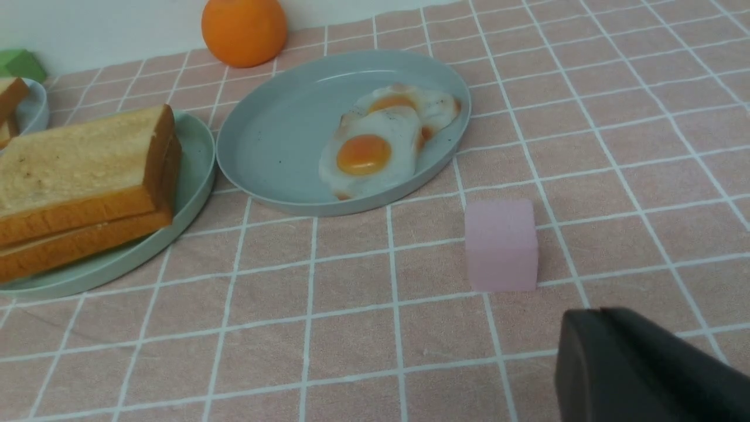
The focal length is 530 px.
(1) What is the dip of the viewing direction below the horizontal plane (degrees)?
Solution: 43
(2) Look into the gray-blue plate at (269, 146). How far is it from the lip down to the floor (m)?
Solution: 0.016
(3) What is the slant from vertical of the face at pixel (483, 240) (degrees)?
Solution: 86
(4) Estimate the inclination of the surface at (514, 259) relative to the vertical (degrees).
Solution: 4
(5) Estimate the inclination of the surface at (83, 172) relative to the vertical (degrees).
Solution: 84
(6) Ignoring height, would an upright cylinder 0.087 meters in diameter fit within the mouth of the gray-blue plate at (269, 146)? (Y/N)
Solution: Y.
